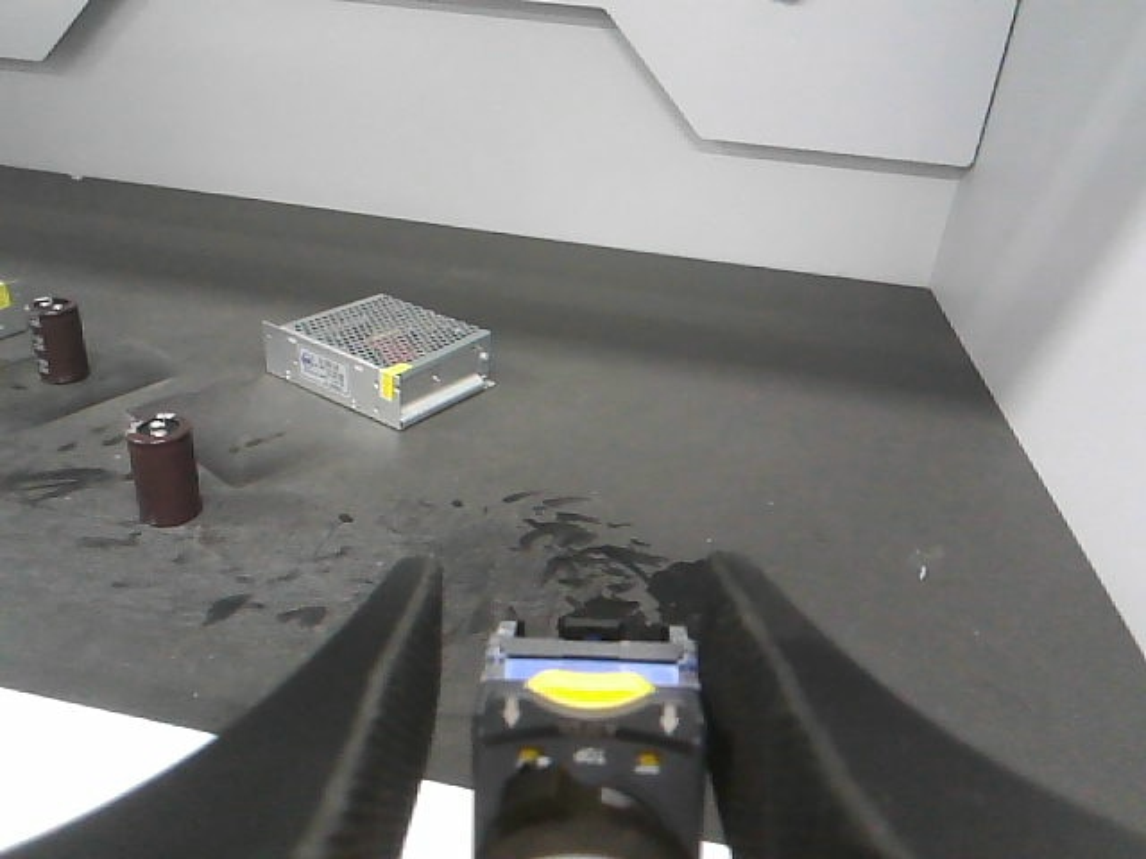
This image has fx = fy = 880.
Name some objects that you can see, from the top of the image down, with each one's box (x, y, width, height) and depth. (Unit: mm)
silver metal power supply: [263, 293, 231, 137], 577 mm
dark brown cylindrical capacitor: [27, 297, 63, 88], 579 mm
dark brown cylindrical capacitor: [125, 412, 77, 116], 438 mm

